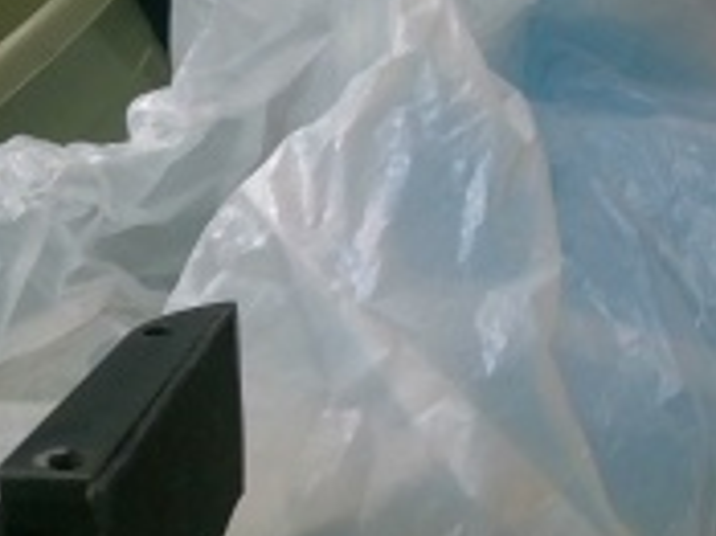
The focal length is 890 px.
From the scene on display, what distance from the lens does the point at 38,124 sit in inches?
9.23

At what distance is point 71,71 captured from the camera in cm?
24.2

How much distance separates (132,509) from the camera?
0.07 metres

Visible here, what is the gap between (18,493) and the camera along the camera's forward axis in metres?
0.07

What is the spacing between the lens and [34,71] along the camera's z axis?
230 millimetres

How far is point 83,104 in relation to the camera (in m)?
0.25

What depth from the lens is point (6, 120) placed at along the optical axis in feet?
0.74

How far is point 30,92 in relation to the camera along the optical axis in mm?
232

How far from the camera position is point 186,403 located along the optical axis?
0.08 metres
